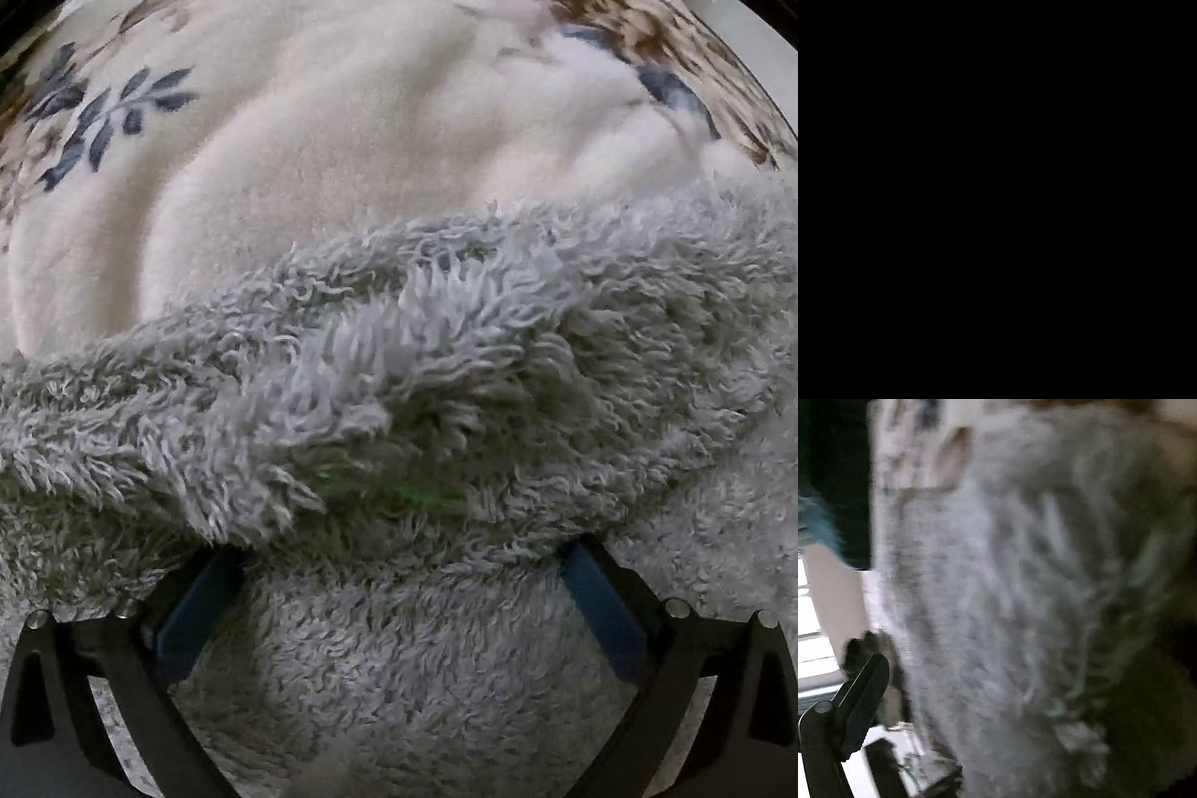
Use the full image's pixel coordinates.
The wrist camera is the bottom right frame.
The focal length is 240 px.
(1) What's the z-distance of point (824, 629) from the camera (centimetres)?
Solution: I'd say 164.6cm.
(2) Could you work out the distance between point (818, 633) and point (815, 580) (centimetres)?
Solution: Around 49.5cm.
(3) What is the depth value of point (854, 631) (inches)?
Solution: Its depth is about 72.1in.
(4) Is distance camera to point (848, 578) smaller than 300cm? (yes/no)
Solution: Yes.
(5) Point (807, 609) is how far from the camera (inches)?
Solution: 58.7in.
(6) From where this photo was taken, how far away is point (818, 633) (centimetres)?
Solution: 162.2cm from the camera.
